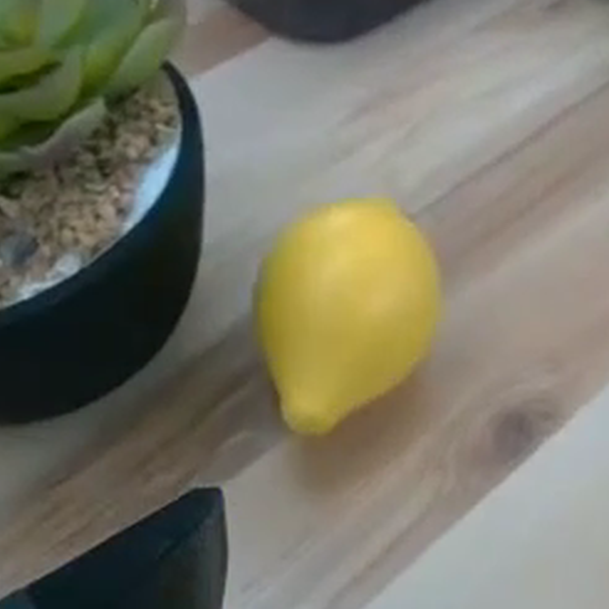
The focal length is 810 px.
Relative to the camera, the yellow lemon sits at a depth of 0.174 m.
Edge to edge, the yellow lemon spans 0.042 m.
